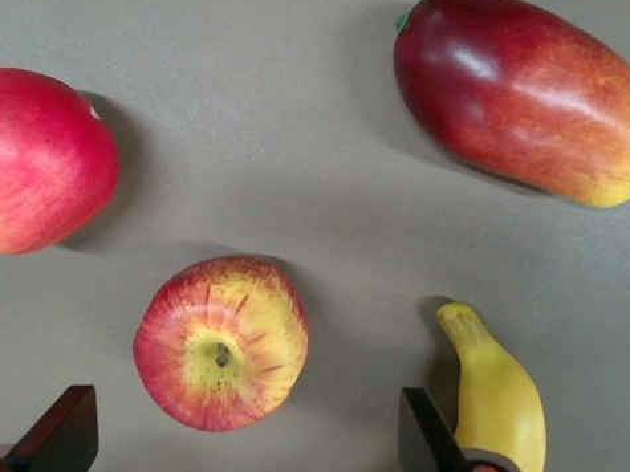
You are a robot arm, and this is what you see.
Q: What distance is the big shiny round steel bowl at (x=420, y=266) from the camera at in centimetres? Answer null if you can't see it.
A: null
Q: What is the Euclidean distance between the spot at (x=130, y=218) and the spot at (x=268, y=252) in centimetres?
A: 7.3 cm
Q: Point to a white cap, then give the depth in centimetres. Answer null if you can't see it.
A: null
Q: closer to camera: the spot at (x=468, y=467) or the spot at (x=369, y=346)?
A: the spot at (x=468, y=467)
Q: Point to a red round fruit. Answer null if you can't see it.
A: (x=13, y=159)
